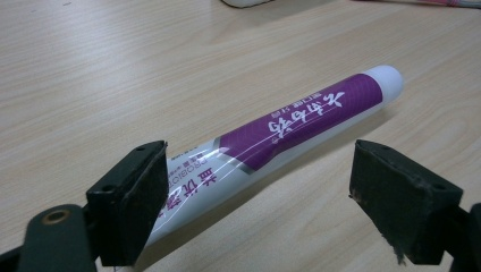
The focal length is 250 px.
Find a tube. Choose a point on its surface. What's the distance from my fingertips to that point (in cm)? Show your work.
Where the fingertips would meet: at (261, 152), depth ≈ 11.4 cm
Tube: at (218, 168), depth ≈ 12.7 cm
Forward = object depth - fingertip depth = 12.7 - 11.4 = 1.3 cm
Right of the fingertips ≈ -2.1 cm
Down from the fingertips ≈ 0.9 cm
Straight-line distance = √(forward² + right² + down²) = √(1.3² + (-2.1)² + 0.9²) = 2.6 cm
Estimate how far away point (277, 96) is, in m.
0.189
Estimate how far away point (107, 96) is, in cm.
18.2
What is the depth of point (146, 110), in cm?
17.5
